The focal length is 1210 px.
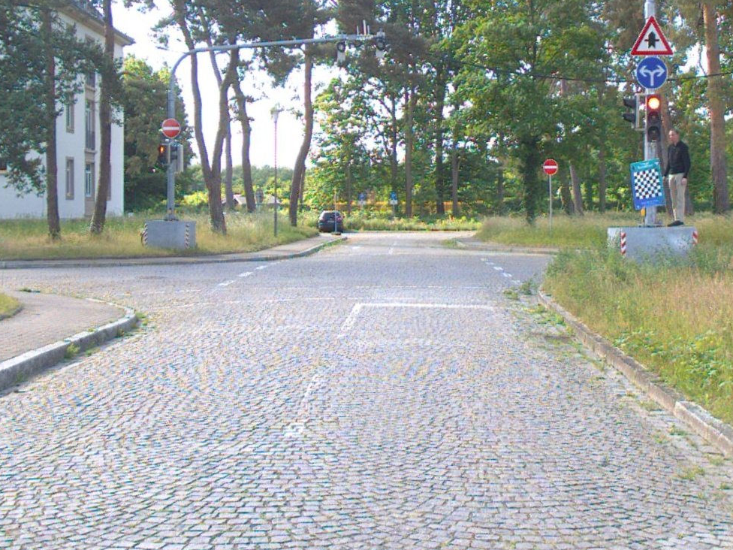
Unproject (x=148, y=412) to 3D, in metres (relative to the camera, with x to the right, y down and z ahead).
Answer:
(-1.70, 1.01, 9.64)

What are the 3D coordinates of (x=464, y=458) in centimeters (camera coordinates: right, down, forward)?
(61, 109, 761)

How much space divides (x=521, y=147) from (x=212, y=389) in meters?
43.1

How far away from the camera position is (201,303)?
21.4 m

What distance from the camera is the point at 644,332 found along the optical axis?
13.4 m

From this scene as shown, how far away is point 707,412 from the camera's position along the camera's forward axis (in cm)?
928

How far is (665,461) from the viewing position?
25.6 ft

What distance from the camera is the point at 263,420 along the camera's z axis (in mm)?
9054

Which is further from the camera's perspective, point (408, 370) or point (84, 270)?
point (84, 270)

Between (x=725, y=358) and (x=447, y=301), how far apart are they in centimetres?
1037

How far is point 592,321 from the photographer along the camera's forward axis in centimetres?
1599

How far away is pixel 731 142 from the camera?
42161mm

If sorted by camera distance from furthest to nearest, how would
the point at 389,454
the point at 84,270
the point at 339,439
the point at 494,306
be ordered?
the point at 84,270
the point at 494,306
the point at 339,439
the point at 389,454

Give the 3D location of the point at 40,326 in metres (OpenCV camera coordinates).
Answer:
(-4.18, 0.63, 15.94)

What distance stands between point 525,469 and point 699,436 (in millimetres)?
1966

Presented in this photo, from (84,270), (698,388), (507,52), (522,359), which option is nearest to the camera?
(698,388)

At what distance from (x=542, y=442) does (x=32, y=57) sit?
1313 inches

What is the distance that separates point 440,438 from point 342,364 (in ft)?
12.4

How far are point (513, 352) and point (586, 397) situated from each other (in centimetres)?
311

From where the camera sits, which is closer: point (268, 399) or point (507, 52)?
point (268, 399)

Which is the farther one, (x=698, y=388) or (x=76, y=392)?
(x=76, y=392)

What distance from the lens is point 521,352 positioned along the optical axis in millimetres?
13476

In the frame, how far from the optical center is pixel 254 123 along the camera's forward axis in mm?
60951
